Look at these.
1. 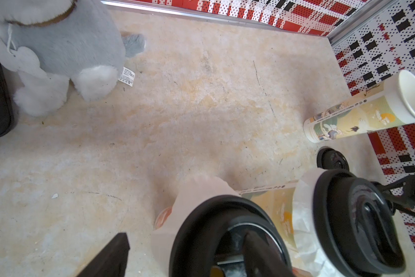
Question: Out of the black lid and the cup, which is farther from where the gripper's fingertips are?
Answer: cup

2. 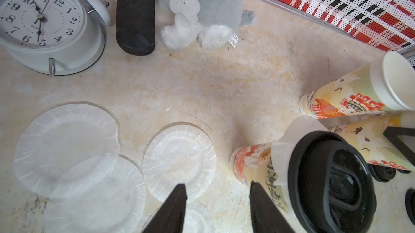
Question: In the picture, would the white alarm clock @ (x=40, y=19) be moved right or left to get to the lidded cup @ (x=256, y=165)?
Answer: right

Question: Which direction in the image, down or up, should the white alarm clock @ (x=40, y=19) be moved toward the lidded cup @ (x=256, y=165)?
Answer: down

